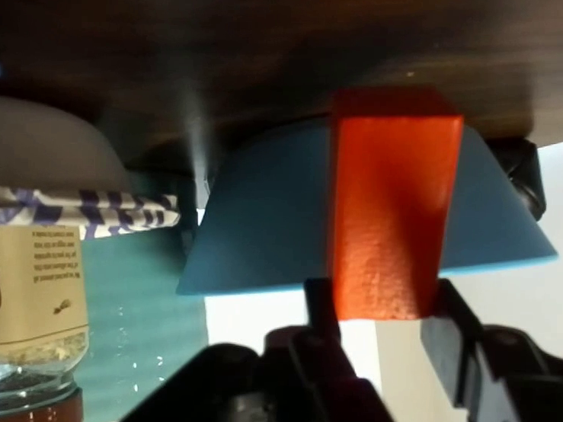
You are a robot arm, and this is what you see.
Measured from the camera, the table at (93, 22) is 12.5 cm away.
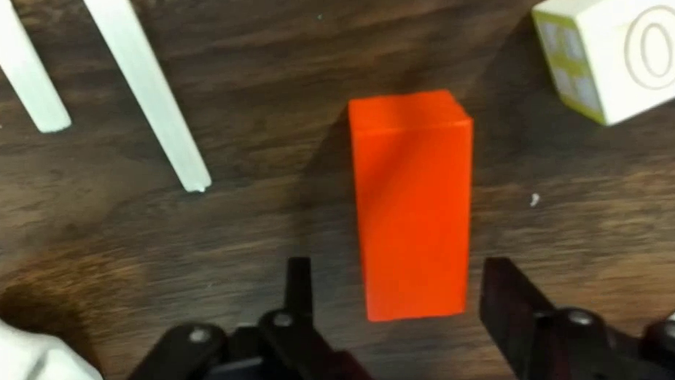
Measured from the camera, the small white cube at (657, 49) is 12.7 cm away.
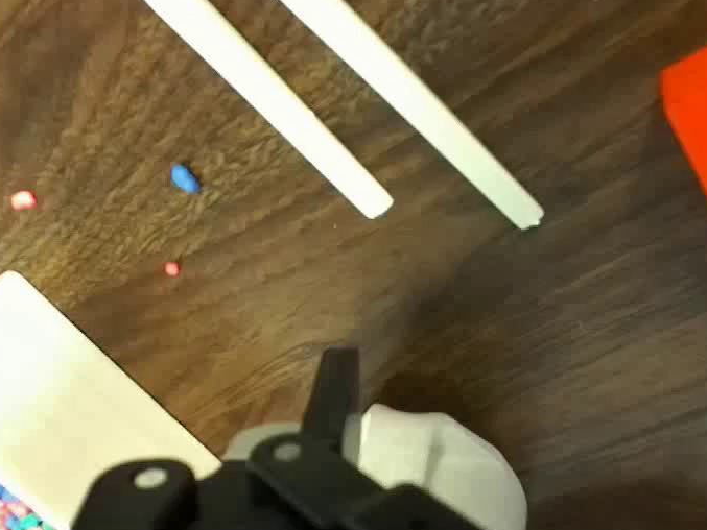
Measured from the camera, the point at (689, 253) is 21.0 cm away.
